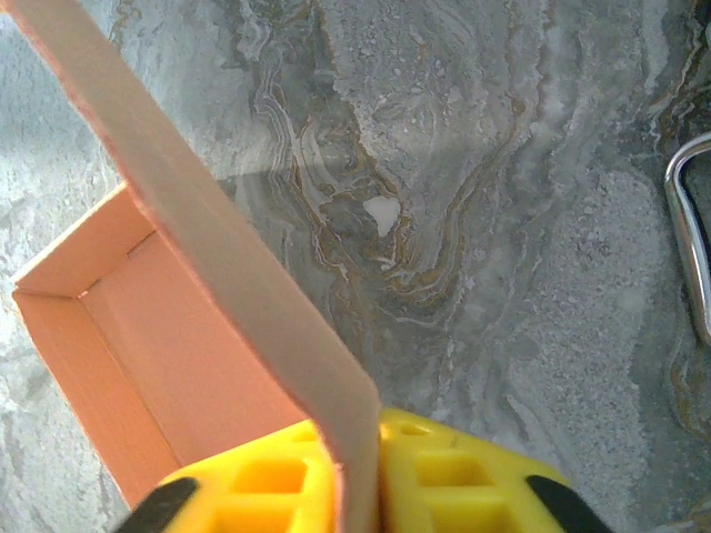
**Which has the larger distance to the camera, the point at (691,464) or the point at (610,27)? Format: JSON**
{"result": "point at (610,27)"}

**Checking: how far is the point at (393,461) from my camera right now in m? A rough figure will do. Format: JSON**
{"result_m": 0.07}

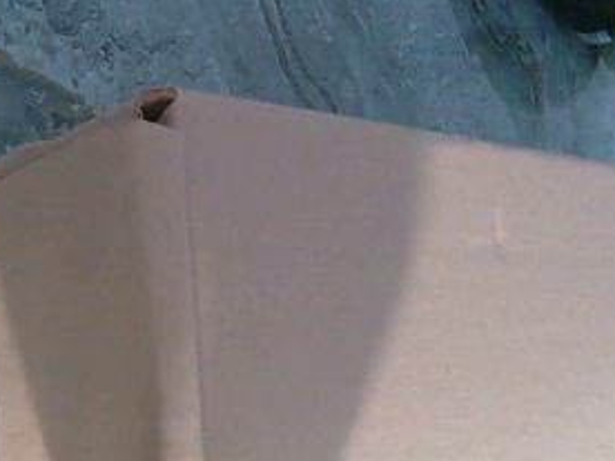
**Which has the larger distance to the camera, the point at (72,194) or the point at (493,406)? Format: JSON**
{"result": "point at (493,406)"}

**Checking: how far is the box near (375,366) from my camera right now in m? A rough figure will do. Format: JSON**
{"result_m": 0.12}

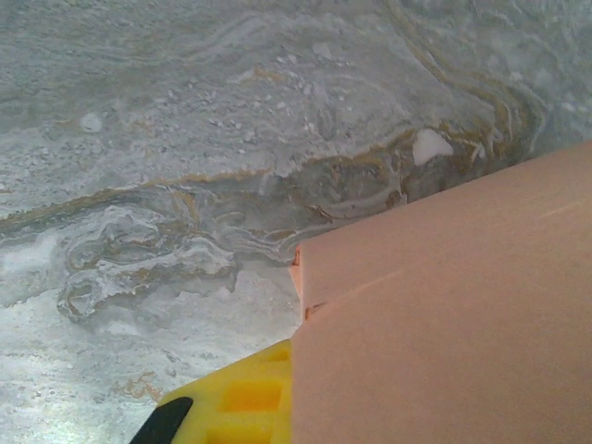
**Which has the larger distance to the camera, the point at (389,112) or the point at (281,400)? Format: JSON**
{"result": "point at (389,112)"}

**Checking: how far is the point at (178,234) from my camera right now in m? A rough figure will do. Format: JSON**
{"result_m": 0.20}

